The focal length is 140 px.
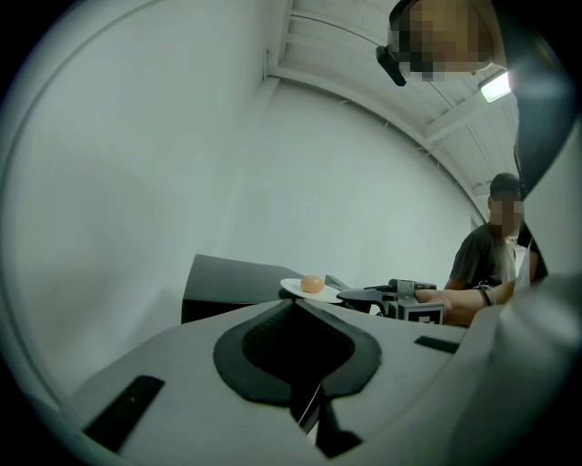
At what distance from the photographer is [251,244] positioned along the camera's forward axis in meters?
0.901

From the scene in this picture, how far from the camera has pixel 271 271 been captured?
1.444 ft

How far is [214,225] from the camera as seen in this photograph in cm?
83.0

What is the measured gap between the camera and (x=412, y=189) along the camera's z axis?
46.22 inches

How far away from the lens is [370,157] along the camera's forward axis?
109.6 cm

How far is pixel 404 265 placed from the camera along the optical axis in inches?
43.52

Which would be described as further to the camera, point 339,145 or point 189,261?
point 339,145

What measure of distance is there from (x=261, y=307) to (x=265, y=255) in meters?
0.841

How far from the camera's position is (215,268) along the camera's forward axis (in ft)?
1.009

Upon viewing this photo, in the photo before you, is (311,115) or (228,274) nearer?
(228,274)

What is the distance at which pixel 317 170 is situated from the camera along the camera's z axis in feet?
3.292

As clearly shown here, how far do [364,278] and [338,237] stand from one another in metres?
0.422

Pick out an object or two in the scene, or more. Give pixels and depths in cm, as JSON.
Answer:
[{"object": "plate", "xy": [294, 288], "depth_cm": 29.6}]

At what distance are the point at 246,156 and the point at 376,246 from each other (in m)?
1.269

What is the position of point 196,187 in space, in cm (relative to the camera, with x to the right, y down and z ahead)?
(-54.5, -26.2, 67.9)

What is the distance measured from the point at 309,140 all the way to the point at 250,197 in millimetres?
683

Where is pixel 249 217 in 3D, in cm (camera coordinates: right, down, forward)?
(-28.4, -9.9, 90.5)

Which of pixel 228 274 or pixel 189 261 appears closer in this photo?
pixel 228 274
